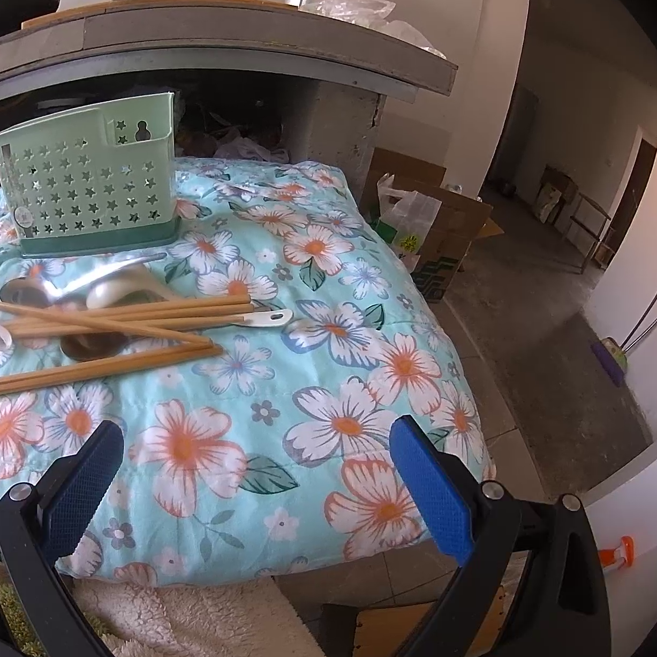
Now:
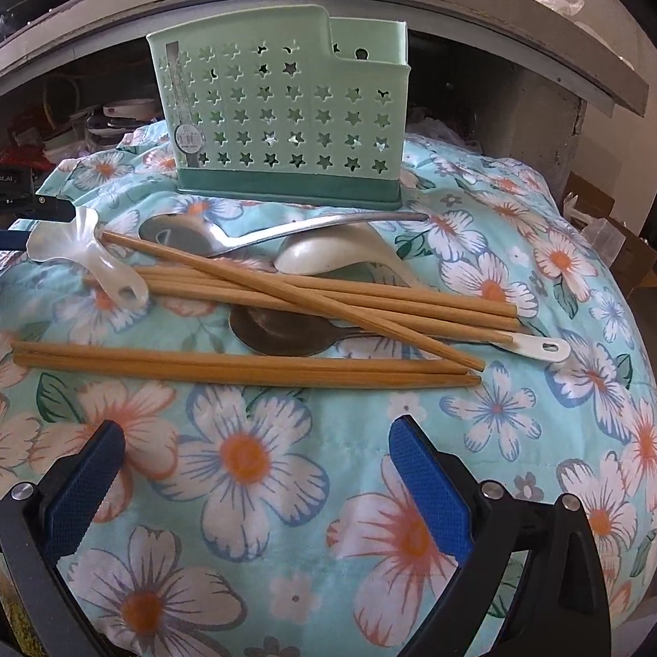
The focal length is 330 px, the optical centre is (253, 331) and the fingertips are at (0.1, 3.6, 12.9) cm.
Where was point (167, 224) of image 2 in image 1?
[17, 286]
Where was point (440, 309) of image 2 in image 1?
[190, 310]
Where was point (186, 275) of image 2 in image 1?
[32, 322]
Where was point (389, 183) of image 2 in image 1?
[165, 225]
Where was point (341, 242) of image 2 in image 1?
[121, 282]
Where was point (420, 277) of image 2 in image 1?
[180, 291]
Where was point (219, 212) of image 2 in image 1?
[50, 271]
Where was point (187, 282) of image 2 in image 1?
[33, 327]
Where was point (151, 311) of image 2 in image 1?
[15, 350]
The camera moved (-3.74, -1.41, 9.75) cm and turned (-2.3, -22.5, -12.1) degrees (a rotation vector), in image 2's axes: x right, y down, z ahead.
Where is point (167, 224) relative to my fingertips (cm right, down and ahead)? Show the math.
Match in image 1: (17, 286)
Lens distortion: too large to triangulate
Estimated depth: about 21.0 cm
Right of the camera: about -5.8 cm
Down from the camera: about -7.2 cm
From the fingertips = (right, down, depth) - fingertips = (-5.8, -7.2, 21.0) - (0.1, 3.6, 12.9) = (-5.9, -10.8, 8.1) cm
Is that point where the fingertips would close? no
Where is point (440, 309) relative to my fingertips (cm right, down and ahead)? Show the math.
Match in image 1: (190, 310)
Lens distortion: too large to triangulate
Estimated depth: about 13.9 cm
Right of the camera: about 8.9 cm
Down from the camera: about -1.1 cm
From the fingertips = (right, down, depth) - fingertips = (8.9, -1.1, 13.9) - (0.1, 3.6, 12.9) = (8.8, -4.7, 1.0) cm
Is that point where the fingertips would close? no
